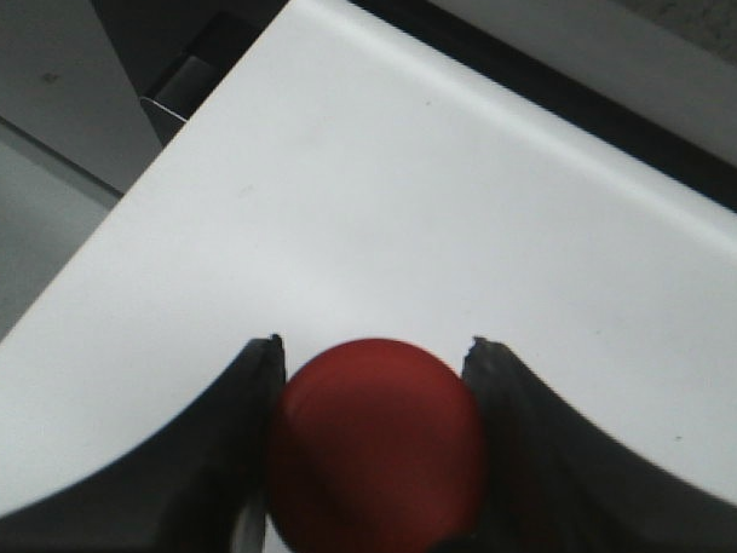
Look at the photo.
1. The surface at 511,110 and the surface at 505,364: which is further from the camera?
the surface at 511,110
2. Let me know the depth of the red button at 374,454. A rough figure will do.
0.10 m
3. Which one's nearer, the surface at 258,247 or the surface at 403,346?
the surface at 403,346
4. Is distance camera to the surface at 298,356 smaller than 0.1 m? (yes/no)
no
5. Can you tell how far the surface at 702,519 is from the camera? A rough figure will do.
0.07 m
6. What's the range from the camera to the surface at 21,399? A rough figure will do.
0.18 m
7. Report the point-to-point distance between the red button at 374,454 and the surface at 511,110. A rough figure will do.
0.16 m
